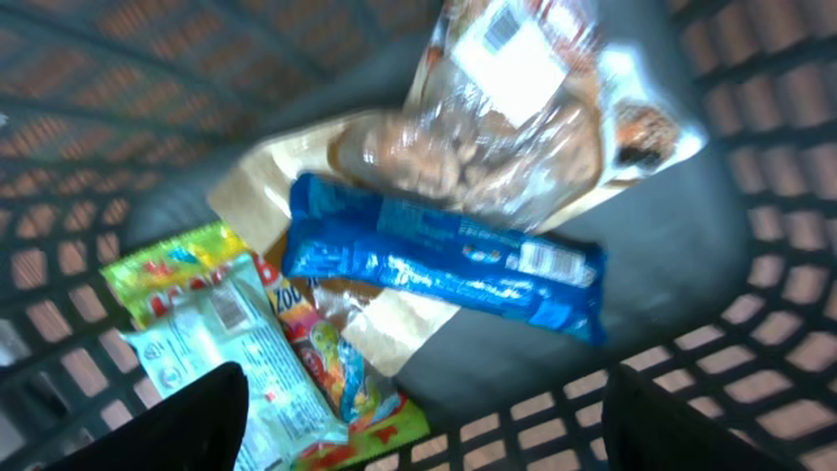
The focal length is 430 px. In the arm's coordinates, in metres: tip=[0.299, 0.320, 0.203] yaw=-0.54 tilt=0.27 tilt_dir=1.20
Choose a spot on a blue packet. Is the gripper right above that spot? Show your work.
Blue packet: at (382, 241)
Where the gripper would land: (430, 250)
Gap right in the picture ≈ -0.026 m
Gap up in the picture ≈ 0.006 m
Picture right, in the arm's axes = (cos(yaw), sin(yaw)) = (cos(-0.54), sin(-0.54)) = (0.858, -0.514)
Picture up, in the arm's axes = (-sin(yaw), cos(yaw)) = (0.514, 0.858)
Move = gap right · picture right + gap up · picture up = -0.026 · (0.858, -0.514) + 0.006 · (0.514, 0.858) = (-0.019, 0.019) m
New position = tip + move = (0.299, 0.320) + (-0.019, 0.019) = (0.280, 0.339) m
Length of the move = √((-0.019)² + 0.019²) = 0.027 m
Lined up (within 0.02 m)? 0.027 ≥ 0.02, so no
